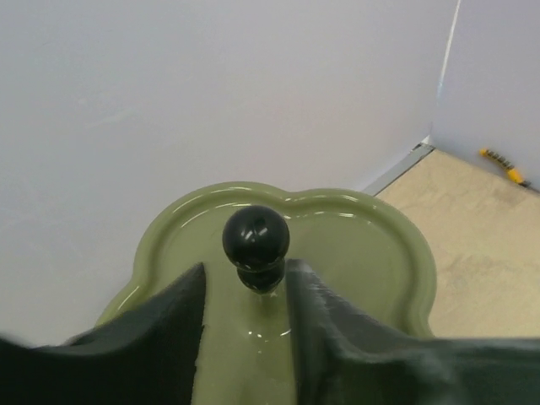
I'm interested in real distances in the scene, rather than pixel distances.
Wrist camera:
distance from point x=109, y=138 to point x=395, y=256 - 25 cm.
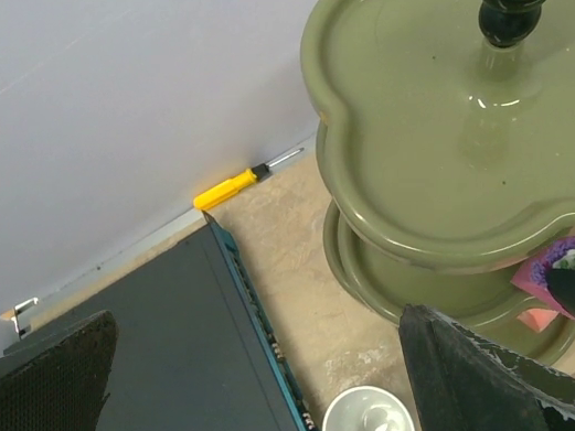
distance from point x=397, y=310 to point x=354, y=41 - 17 cm.
